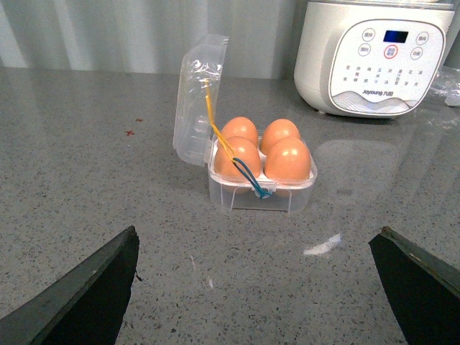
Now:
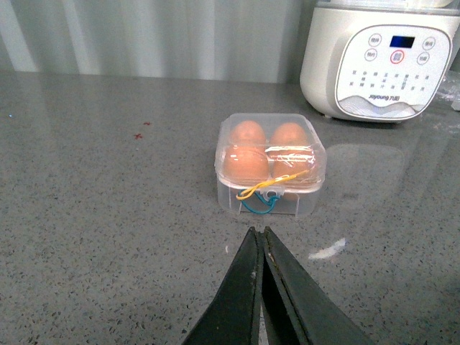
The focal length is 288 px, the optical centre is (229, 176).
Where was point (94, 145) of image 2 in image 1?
[85, 142]
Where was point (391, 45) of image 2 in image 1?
[384, 40]
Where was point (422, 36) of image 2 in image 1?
[415, 30]
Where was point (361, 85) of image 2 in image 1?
[355, 80]
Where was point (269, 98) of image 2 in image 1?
[263, 93]
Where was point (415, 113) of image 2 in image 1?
[409, 108]
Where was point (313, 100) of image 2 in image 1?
[307, 96]
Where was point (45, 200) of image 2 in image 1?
[33, 198]
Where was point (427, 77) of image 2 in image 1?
[420, 72]
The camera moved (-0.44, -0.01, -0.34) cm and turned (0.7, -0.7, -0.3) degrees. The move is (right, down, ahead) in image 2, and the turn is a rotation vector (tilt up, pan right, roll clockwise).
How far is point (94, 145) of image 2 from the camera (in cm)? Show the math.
Same point in image 1: (85, 142)
Lens distortion: small
With the camera's turn undone = (85, 142) rotated by (-0.7, 0.7, 0.3) degrees = (90, 145)
Parallax in x = 90 − 94 = -4 px, too small to triangulate
Depth by eye ≈ 37.5 cm
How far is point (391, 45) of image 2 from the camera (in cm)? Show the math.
Same point in image 1: (384, 40)
Lens distortion: small
With the camera's turn undone = (384, 40) rotated by (-0.7, 0.7, 0.3) degrees = (388, 44)
Parallax in x = 388 − 391 = -3 px, too small to triangulate
Depth by eye ≈ 39.2 cm
